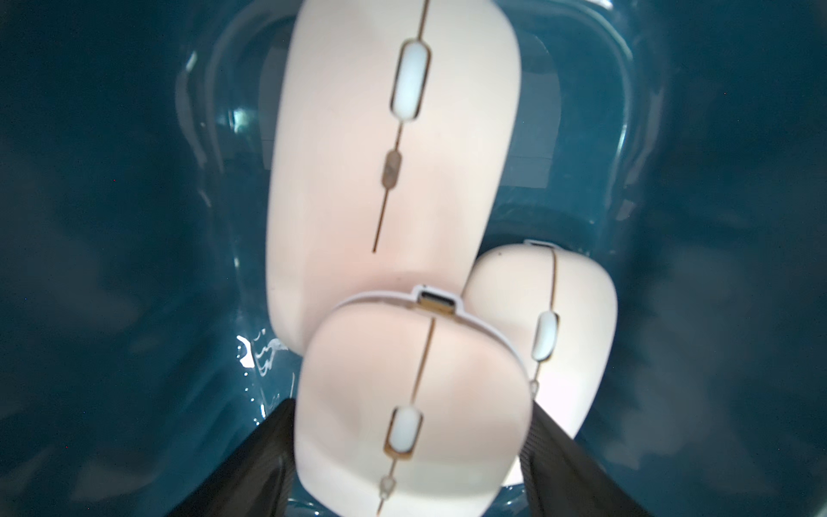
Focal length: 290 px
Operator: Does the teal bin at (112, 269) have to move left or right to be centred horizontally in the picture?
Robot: Right
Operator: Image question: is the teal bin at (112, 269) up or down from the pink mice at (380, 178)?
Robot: Down
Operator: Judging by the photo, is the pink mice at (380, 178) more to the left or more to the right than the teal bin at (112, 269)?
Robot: Right
